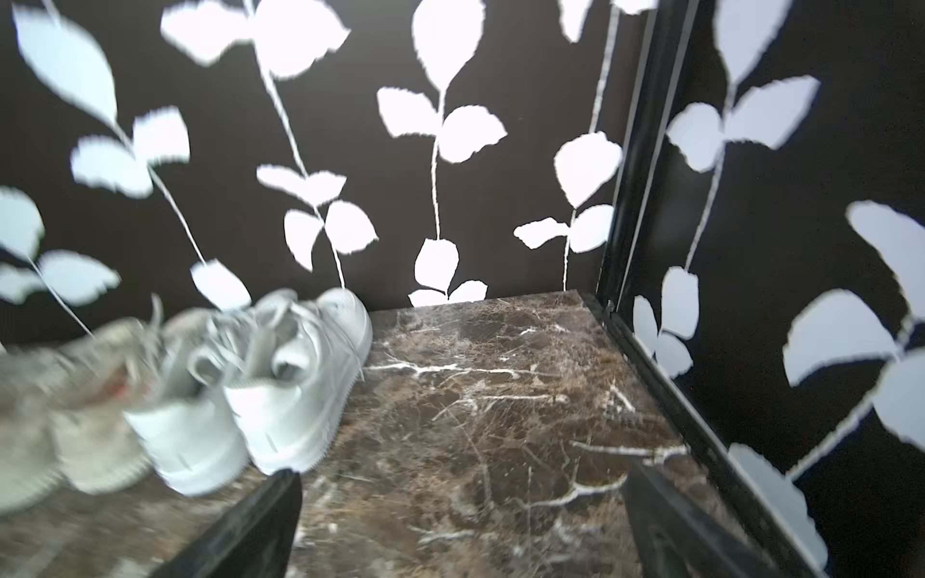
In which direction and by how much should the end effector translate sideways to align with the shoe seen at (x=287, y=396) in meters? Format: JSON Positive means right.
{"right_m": -0.164}

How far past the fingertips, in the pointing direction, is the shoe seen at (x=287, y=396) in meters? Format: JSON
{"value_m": 0.172}

